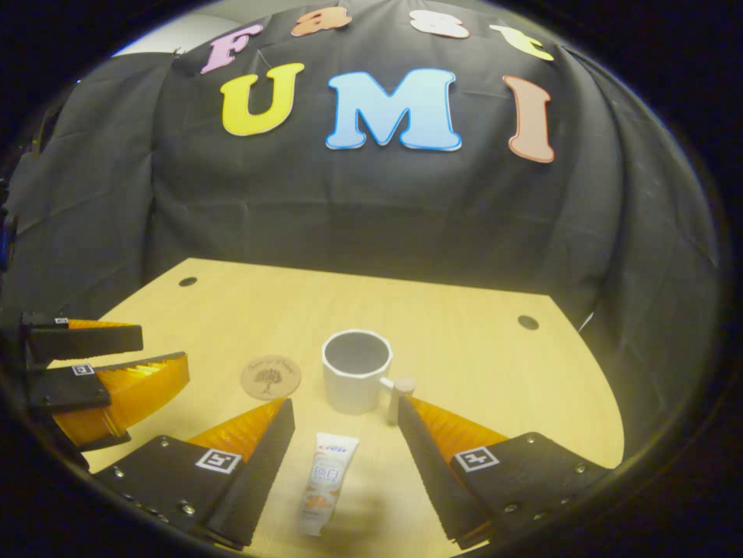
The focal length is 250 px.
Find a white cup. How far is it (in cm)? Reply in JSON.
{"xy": [357, 353], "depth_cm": 29.0}
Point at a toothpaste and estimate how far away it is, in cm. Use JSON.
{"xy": [337, 446], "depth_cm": 21.8}
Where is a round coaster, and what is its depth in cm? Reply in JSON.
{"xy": [272, 374], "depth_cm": 31.4}
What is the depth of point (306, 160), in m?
0.57
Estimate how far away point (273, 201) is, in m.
0.65
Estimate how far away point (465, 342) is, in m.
0.39
